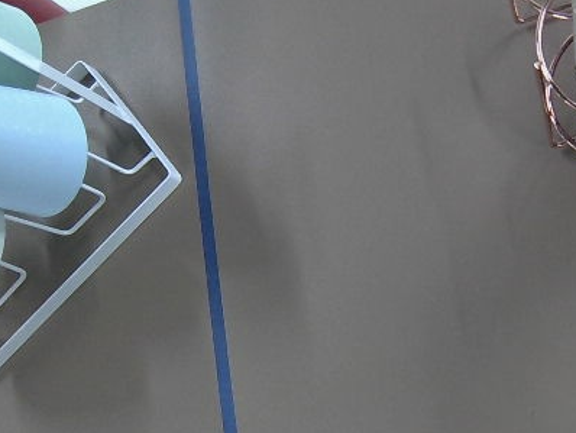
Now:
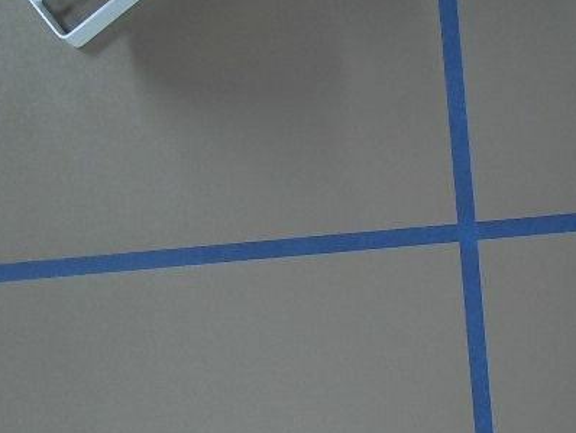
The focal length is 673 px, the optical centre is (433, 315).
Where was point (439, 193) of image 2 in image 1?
out of view
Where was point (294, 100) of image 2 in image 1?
[116, 413]
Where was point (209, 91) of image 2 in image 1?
[61, 411]
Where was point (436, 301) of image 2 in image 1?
out of view
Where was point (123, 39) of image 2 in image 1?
[9, 377]
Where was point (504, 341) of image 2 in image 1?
out of view
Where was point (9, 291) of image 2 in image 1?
out of view
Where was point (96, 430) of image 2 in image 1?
out of view
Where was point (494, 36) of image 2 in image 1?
[252, 354]
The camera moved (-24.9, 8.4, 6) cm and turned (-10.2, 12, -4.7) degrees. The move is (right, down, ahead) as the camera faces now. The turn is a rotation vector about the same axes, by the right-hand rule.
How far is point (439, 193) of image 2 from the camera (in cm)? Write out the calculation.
Same point in image 1: out of view, so can't triangulate
Estimated depth ~ 36.8 cm
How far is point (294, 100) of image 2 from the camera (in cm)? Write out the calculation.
Same point in image 1: (116, 413)
Lens distortion: small
With the camera's turn undone = (116, 413) rotated by (10.2, -12, 4.7) degrees = (-78, 261)
Disparity in x = -78 - 294 = -372 px
Pixels from centre = -78 - 433 = -511 px
Depth = (focal length * move right - pixels from centre * move ahead) / disparity = (673 * (-24.9) - (-511) * 6) / (-372) = (-16757.7 - (-3066)) / (-372) = -13691.7 / (-372) = 36.8 cm
